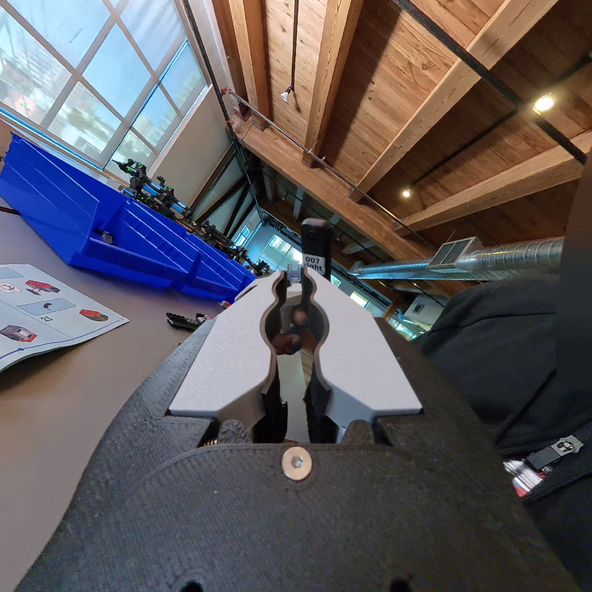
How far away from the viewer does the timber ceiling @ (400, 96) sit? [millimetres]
2840 mm
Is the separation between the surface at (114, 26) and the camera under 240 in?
yes
